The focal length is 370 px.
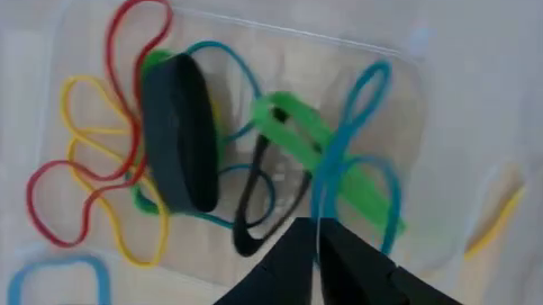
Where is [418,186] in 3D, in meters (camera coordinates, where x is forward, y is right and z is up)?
(0.144, 0.059, -0.013)

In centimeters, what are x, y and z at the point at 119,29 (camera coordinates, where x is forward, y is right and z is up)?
(16.1, -6.6, 5.3)

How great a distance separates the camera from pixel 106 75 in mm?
163

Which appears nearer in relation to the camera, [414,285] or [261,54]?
[414,285]

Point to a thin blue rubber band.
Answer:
(358,99)

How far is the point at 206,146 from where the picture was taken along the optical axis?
13.8 cm

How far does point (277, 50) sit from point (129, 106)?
0.069 m

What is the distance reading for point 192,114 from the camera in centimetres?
13.4

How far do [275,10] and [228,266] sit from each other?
0.111 m

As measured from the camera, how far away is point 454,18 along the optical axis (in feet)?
0.455

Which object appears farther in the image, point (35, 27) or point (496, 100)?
point (35, 27)

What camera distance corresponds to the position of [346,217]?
150 millimetres

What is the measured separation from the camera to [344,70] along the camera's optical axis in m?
0.146

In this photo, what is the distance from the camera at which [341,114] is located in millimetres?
147

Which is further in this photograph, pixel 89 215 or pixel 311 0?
pixel 89 215

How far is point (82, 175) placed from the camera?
0.559 ft

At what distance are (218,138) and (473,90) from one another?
10.2cm

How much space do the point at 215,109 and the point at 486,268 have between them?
12.7 centimetres
